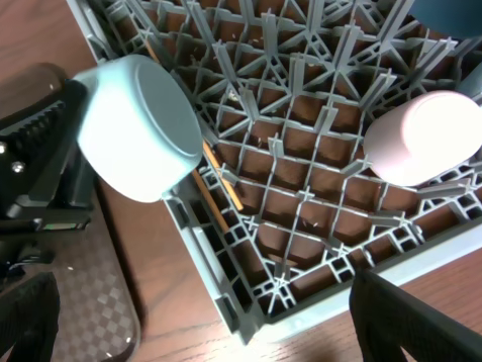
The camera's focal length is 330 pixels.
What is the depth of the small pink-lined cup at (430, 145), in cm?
25.9
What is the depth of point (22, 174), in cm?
20.0
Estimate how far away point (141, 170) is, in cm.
23.4
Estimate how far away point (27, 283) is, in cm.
8.6
